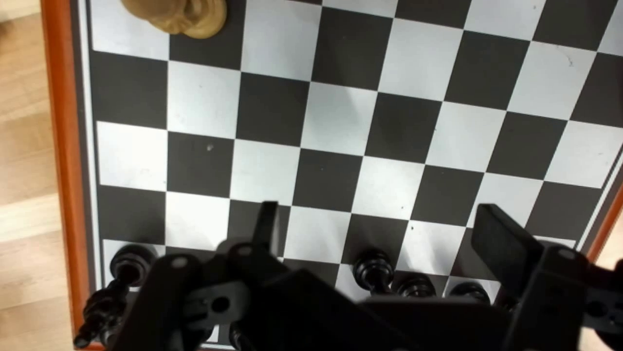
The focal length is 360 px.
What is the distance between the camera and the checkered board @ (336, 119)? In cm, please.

21.3 cm

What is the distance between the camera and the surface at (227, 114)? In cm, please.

21.0 cm

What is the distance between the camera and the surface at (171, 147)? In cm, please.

21.6 cm

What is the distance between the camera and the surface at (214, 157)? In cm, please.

21.9 cm

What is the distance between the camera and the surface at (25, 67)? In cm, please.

21.4 cm

